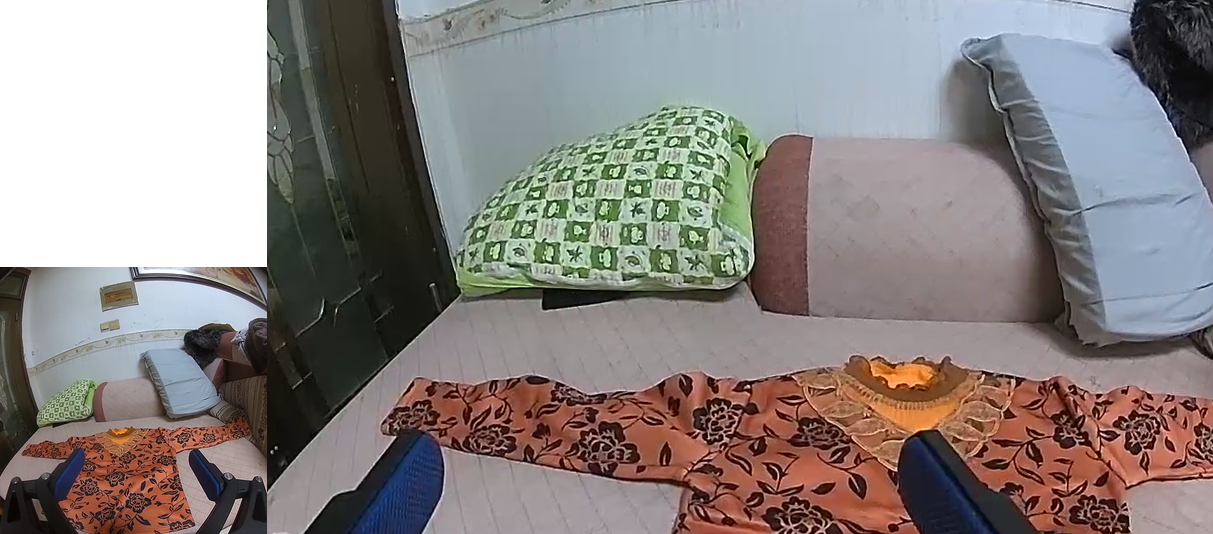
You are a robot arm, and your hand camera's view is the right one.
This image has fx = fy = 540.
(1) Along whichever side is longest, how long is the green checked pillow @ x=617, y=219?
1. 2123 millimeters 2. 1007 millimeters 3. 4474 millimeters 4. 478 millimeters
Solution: 4
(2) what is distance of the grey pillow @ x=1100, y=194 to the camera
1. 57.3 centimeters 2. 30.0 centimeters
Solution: 1
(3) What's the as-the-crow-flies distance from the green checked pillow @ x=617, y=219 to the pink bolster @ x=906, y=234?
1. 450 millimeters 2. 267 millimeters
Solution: 1
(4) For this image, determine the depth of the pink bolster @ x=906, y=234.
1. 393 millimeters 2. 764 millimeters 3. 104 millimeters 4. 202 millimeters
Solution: 2
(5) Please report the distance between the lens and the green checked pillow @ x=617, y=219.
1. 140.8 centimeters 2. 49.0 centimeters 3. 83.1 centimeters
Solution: 3
